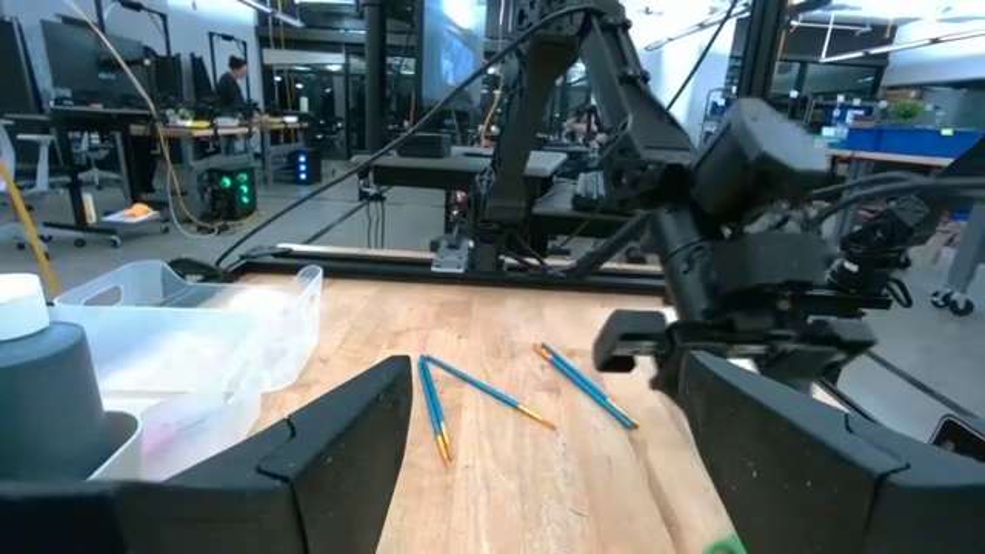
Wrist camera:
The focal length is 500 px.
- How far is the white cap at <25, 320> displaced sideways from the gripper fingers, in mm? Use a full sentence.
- Taken left-right from the claw, the white cap at <25, 320> is located 215 mm to the left.
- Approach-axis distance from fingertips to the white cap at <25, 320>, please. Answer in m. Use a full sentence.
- To be level with the white cap at <25, 320>, the gripper must still advance 0.098 m.
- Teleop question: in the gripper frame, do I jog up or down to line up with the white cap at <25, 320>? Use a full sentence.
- In the gripper's own frame, the vertical direction toward the white cap at <25, 320> is down.
